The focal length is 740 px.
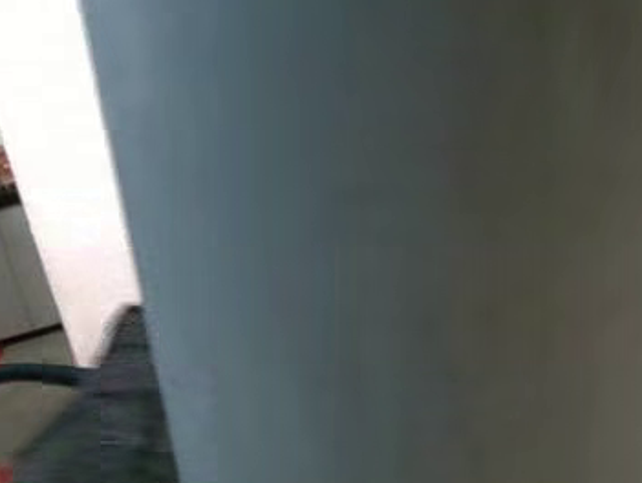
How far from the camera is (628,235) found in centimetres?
4.4

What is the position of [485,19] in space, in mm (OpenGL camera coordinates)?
(9, 12, -39)

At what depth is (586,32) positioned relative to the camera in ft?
0.13

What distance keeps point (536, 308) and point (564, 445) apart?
11mm

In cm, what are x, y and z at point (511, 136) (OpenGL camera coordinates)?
(1.1, 0.6, -4.2)

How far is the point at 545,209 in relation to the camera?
4.3cm

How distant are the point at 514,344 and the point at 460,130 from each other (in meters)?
0.01

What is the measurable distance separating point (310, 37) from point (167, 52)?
10mm

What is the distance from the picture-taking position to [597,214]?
0.04m

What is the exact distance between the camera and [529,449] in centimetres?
5.0

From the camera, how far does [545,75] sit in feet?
0.13

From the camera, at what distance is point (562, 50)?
40 millimetres

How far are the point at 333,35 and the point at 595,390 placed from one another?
1.12 inches

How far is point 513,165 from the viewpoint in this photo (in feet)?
0.14

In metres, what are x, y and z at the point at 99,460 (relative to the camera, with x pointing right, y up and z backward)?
(-0.019, -0.019, -0.066)

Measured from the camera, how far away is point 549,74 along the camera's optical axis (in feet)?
0.13
